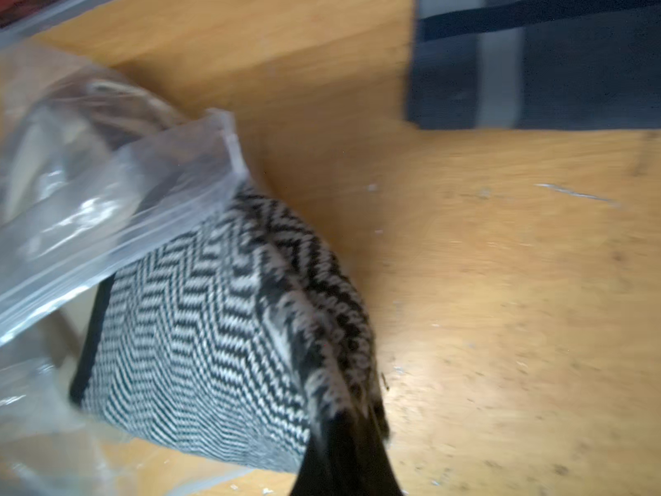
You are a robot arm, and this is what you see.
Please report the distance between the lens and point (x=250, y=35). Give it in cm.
34.3 centimetres
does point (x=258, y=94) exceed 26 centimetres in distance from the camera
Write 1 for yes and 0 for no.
1
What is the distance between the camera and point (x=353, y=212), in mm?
305 millimetres
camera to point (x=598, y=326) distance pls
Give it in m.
0.243 metres
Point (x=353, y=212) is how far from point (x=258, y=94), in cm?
18.3 centimetres
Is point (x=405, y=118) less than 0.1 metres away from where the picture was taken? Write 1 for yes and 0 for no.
0
